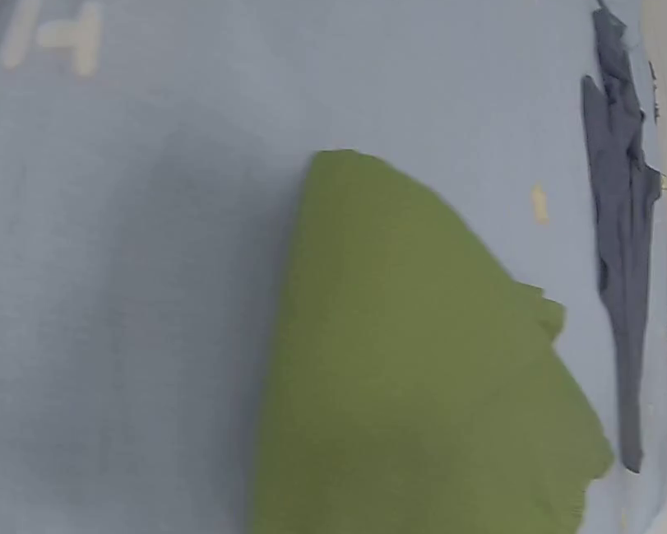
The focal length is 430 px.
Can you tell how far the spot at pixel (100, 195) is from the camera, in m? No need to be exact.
Estimated at 0.13 m.
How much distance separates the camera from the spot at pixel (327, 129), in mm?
Approximately 188 mm.
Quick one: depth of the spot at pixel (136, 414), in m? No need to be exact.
Roughly 0.12 m.
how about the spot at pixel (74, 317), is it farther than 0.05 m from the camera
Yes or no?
Yes.
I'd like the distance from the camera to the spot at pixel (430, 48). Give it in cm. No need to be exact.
Around 25 cm.
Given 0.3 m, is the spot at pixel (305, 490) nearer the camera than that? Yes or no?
Yes.
